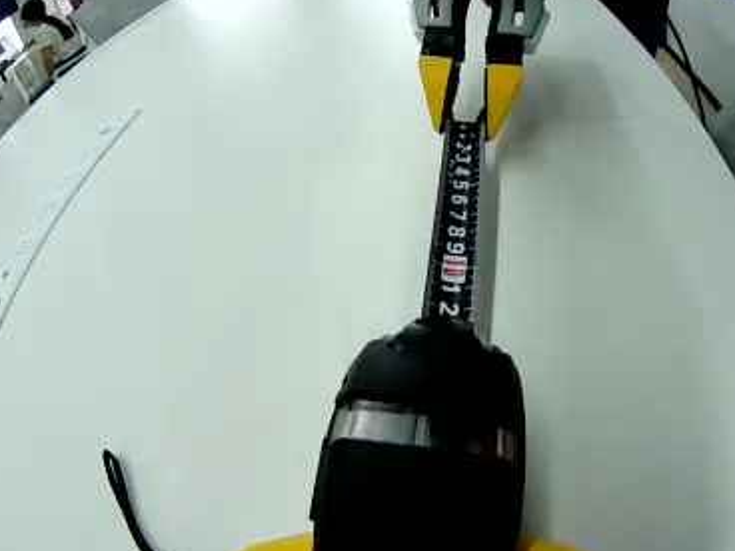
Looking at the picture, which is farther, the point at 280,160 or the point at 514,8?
the point at 280,160

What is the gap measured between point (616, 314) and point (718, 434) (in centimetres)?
7.8

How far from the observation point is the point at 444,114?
23.8 centimetres

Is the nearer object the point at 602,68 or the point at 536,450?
the point at 536,450

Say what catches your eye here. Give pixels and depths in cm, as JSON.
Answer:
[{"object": "blade", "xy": [460, 230], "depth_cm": 20.6}, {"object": "tape measure", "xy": [418, 482], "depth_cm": 7.6}]

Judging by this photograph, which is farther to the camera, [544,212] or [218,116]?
[218,116]

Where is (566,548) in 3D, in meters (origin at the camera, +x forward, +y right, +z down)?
(0.082, 0.049, 0.069)

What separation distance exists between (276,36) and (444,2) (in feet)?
1.080

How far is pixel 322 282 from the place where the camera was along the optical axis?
0.214 meters

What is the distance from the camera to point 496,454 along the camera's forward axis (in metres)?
0.076

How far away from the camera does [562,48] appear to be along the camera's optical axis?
1.200 feet

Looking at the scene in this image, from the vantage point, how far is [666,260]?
0.626ft

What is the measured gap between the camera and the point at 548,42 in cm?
37.8

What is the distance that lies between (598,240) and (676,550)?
0.162 m

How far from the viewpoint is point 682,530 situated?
0.364 feet

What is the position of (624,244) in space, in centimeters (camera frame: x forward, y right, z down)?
(20.1, 13.8, -2.2)

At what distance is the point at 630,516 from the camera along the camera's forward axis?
4.77 inches

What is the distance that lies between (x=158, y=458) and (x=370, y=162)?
0.210m
